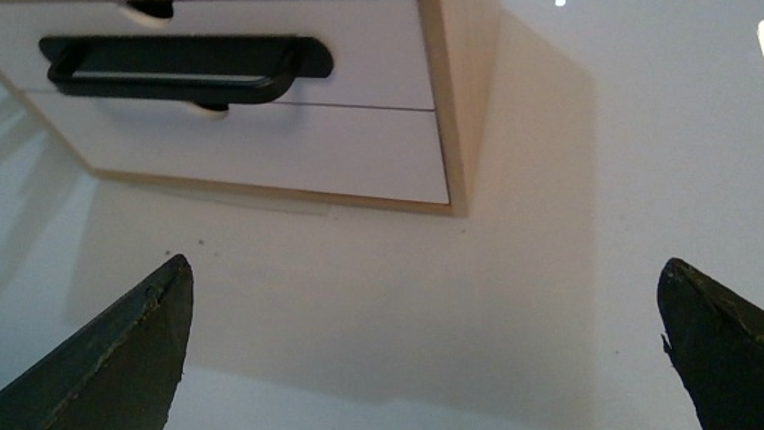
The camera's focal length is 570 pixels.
Q: How far does the hand have to reach forward to get level with the drawer near column 377, row 37?
A: approx. 21.1 cm
Q: How far to the side of the end effector does the drawer near column 377, row 37 lie?
A: 0.9 cm to the left
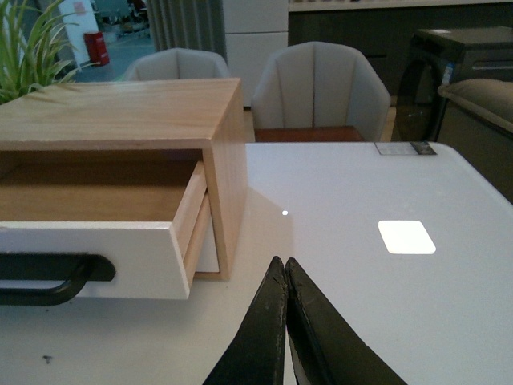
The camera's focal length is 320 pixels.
Q: How far does the hand have to reach forward to get level with the drawer near column 105, row 257?
A: approx. 11.5 cm
Q: How far to the side of the end effector does the drawer near column 105, row 257 lie?
A: 12.7 cm to the left
